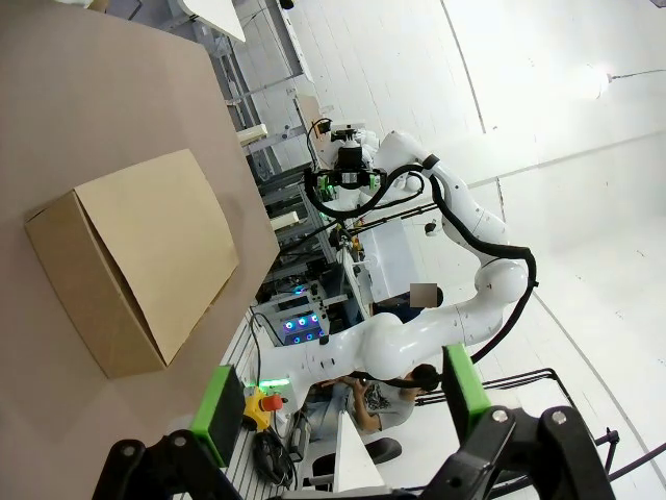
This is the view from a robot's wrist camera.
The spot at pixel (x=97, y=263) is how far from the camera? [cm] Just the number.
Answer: 27.6
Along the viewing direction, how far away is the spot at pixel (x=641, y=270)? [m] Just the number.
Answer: 3.226
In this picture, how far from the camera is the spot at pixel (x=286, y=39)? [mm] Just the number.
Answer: 2734
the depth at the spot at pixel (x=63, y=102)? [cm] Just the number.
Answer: 33.8
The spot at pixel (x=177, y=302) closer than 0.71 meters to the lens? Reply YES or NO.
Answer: YES
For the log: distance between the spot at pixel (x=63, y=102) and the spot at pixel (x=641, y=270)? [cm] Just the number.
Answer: 475.2
